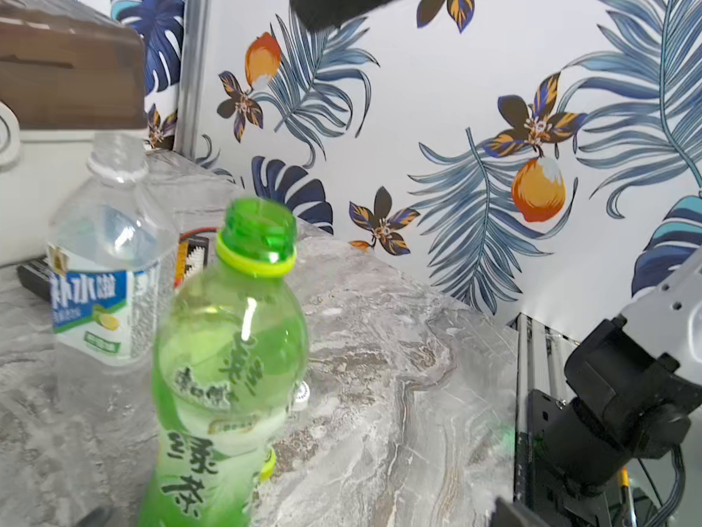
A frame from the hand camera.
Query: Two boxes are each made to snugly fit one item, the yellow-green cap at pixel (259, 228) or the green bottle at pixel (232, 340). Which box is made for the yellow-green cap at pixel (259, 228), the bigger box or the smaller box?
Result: The smaller box.
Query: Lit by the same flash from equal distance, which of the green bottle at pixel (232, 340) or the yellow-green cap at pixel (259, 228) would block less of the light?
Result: The yellow-green cap.
